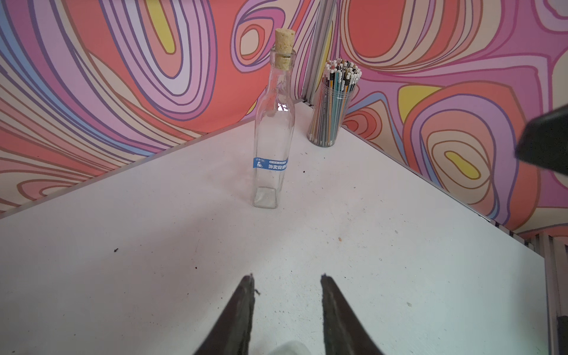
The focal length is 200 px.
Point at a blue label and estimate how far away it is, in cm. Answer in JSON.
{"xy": [261, 163], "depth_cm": 30.6}
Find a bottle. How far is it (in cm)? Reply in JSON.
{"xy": [275, 114], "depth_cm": 26.3}
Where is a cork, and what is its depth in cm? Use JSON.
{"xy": [285, 35], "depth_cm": 21.0}
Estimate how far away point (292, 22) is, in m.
0.553
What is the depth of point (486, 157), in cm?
47.3
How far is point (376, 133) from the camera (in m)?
0.646
